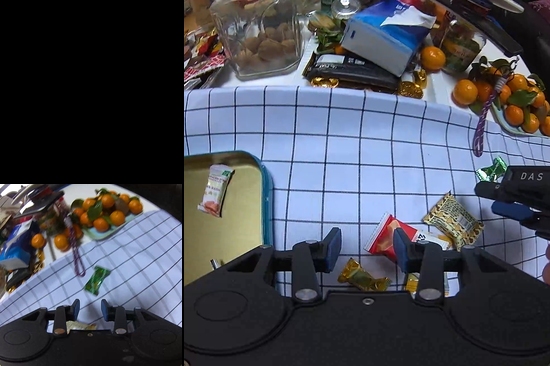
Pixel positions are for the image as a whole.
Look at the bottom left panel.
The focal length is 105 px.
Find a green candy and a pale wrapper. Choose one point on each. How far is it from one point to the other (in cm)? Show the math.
Green candy: at (96, 280), depth ~ 20.2 cm
Pale wrapper: at (80, 325), depth ~ 17.3 cm
Gap in the image plane ~ 8.6 cm
Depth gap = 20.2 - 17.3 = 2.9 cm
Distance = sqrt(gap in the image plane**2 + depth gap**2) = sqrt(8.6**2 + 2.9**2) = 9.1 cm
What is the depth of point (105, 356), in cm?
3.8
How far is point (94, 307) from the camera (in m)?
0.195
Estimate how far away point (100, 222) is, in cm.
22.6
